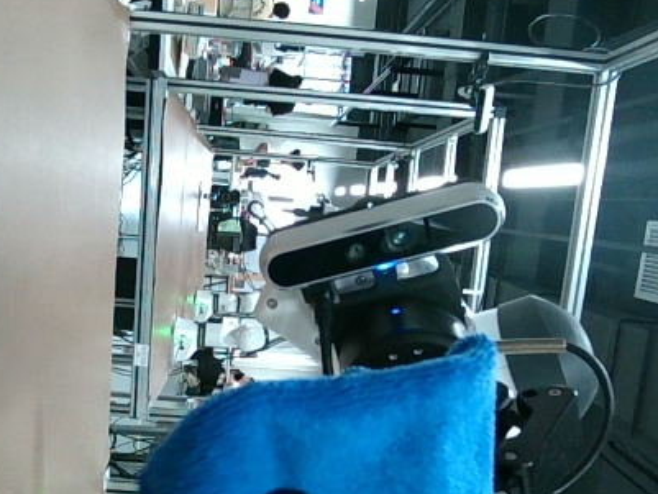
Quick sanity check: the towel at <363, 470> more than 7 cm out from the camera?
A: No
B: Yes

B

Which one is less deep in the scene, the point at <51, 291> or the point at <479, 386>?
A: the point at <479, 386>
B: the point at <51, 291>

A

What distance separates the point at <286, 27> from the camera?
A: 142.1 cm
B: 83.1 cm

A

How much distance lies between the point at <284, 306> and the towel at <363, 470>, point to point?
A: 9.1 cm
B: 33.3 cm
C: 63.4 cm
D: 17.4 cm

D

